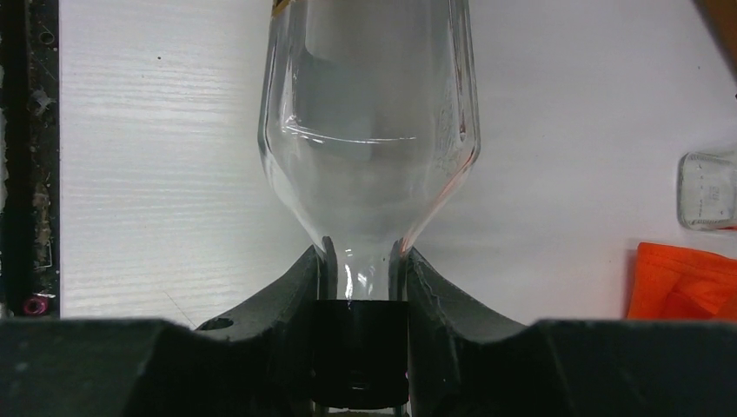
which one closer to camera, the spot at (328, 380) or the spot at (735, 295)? spot at (328, 380)
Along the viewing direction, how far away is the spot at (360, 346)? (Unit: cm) 10.0
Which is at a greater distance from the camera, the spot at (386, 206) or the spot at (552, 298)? spot at (552, 298)
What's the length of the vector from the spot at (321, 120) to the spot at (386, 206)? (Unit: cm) 3.3
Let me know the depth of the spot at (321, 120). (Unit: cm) 11.4
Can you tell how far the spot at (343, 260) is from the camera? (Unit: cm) 12.0
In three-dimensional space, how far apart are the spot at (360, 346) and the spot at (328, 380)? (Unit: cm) 1.2
